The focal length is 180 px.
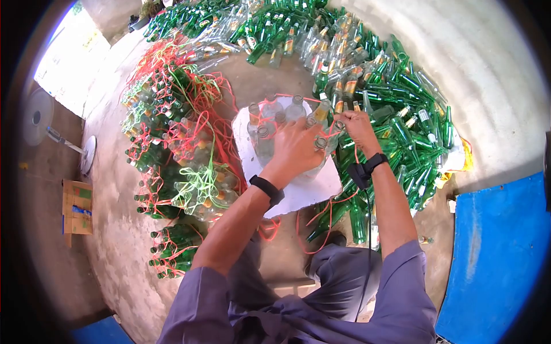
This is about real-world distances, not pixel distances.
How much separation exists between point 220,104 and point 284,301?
100.3cm

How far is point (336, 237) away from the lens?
2.537 ft

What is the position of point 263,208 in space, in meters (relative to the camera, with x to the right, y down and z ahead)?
(-0.043, 0.066, 0.319)

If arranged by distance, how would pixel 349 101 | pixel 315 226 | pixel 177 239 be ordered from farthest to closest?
1. pixel 349 101
2. pixel 315 226
3. pixel 177 239

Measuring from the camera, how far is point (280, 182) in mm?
331

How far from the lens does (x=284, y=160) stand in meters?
0.346

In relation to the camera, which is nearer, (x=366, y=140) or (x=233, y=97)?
(x=366, y=140)

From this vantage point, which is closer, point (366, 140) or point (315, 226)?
point (366, 140)

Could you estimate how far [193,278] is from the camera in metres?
0.212

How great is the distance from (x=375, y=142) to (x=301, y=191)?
0.329 m

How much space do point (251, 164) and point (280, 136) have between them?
0.296 metres

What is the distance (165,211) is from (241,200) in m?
0.583

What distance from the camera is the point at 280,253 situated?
76.0 cm

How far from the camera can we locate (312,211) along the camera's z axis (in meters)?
0.809

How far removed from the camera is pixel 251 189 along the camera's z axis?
1.074ft

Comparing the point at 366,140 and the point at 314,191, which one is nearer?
the point at 366,140

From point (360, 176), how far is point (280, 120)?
9.00 inches

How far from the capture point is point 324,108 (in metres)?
0.428

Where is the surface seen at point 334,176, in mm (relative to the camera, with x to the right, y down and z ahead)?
(174, 16, 637)

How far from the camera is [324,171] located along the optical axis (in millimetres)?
636

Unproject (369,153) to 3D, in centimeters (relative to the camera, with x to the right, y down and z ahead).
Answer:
(18.4, -4.3, 36.9)

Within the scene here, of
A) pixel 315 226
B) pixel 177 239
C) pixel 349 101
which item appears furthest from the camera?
pixel 349 101

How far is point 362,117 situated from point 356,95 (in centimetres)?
65.5
